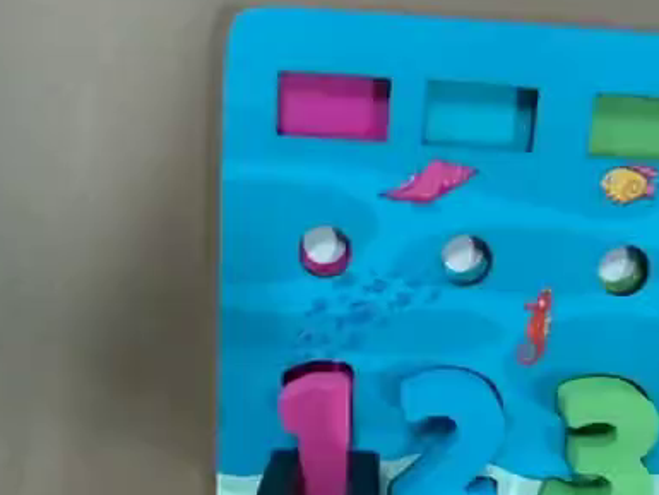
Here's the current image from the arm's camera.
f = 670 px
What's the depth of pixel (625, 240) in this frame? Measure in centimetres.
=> 14.8 centimeters
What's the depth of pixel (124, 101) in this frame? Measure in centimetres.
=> 15.2 centimeters
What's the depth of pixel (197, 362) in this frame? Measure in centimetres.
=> 16.2 centimeters
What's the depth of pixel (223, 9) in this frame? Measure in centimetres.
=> 14.8 centimeters
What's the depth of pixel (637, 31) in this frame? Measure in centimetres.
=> 14.1 centimeters
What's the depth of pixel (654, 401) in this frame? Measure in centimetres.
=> 15.4 centimeters
